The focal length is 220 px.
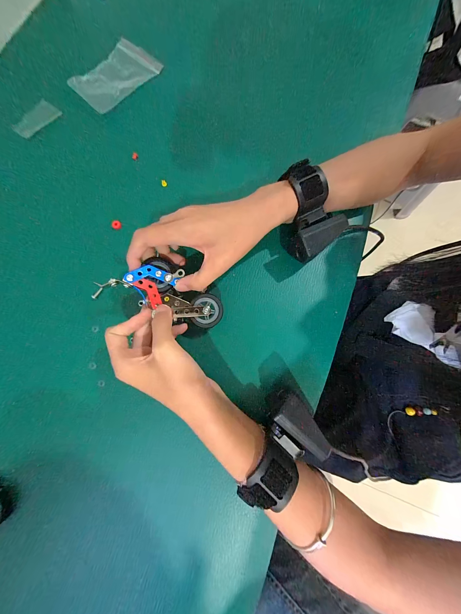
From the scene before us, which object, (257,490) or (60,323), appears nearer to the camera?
(257,490)

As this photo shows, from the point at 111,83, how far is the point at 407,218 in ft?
1.571

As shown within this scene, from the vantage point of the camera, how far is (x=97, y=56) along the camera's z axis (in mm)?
386

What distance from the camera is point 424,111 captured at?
695mm

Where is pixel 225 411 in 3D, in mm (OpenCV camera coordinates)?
(-4, 90, 191)

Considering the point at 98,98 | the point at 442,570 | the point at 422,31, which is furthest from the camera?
the point at 422,31

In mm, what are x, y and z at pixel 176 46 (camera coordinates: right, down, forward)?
(-95, -461, 393)

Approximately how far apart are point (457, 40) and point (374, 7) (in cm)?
25.6

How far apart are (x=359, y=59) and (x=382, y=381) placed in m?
0.878

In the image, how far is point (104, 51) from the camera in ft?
1.268

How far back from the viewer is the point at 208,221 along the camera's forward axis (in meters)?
0.204

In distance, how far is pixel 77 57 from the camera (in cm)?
38.0

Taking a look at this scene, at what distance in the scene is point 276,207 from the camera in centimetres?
21.7

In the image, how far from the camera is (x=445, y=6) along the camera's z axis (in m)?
0.535

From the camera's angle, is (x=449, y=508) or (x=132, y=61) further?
(x=449, y=508)

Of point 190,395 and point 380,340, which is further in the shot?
point 380,340

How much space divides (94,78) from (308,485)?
57.8cm

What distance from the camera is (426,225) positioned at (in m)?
0.322

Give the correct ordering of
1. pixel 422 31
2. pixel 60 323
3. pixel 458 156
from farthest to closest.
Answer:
pixel 422 31 → pixel 60 323 → pixel 458 156

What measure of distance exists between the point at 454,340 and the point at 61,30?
71.1 cm

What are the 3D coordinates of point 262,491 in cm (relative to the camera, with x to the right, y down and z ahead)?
(2.5, 14.6, 17.5)

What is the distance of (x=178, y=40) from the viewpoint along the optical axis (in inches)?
15.03

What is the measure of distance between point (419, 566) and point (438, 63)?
106.1cm
